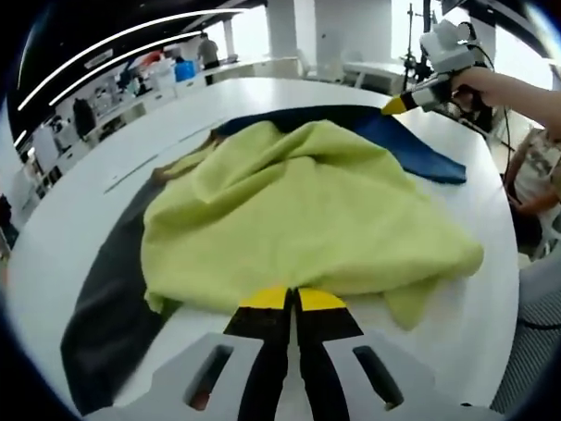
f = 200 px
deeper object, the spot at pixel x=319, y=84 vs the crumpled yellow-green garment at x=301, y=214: spot at pixel x=319, y=84
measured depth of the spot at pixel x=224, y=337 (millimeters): 65
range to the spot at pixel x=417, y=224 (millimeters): 128
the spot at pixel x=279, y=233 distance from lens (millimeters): 147
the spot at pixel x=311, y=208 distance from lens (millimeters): 161
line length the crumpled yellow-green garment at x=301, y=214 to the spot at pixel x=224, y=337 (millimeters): 112
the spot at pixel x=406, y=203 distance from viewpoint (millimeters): 148
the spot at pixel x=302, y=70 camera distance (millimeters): 2728
